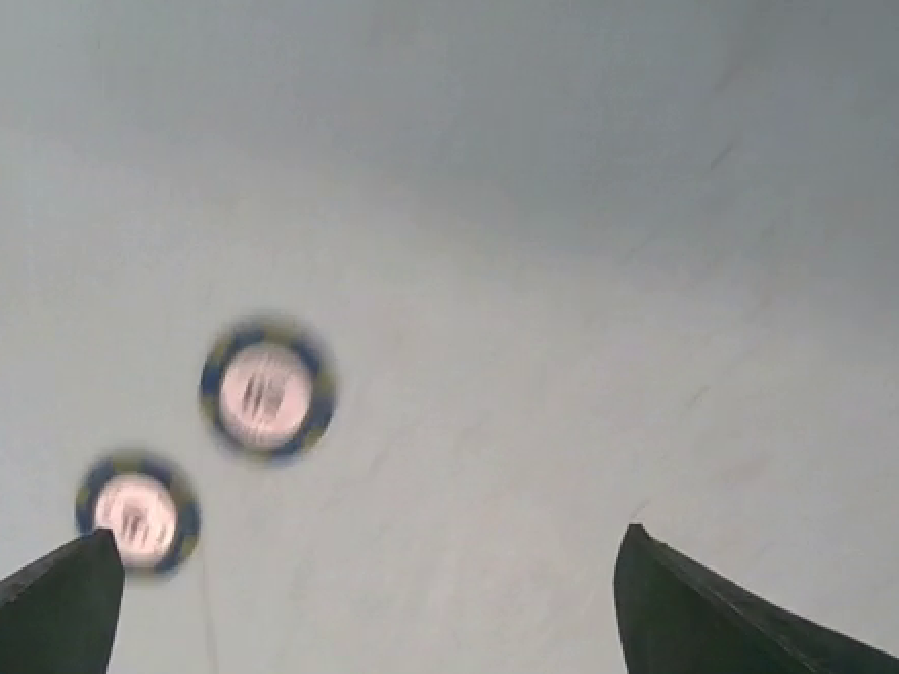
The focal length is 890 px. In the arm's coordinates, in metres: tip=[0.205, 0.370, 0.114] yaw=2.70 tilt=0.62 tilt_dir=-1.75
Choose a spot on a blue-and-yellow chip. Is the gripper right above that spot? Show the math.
Blue-and-yellow chip: pixel (267, 386)
Going straight down, the gripper lands at: (434, 408)
Offset right in the picture ≈ -0.049 m
Offset up in the picture ≈ 0.006 m
Picture right, in the arm's axes = (cos(yaw), sin(yaw)) = (cos(2.70), sin(2.70)) = (-0.904, 0.427)
Picture up, in the arm's axes = (-sin(yaw), cos(yaw)) = (-0.427, -0.904)
Move = offset right · picture right + offset up · picture up = -0.049 · (-0.904, 0.427) + 0.006 · (-0.427, -0.904) = (0.042, -0.026) m
Goal = tip + move = (0.205, 0.370) + (0.042, -0.026) = (0.247, 0.344) m
Length of the move = √(0.042² + (-0.026)²) = 0.049 m
Lined up (within 0.02 m)? 0.049 ≥ 0.02, so no
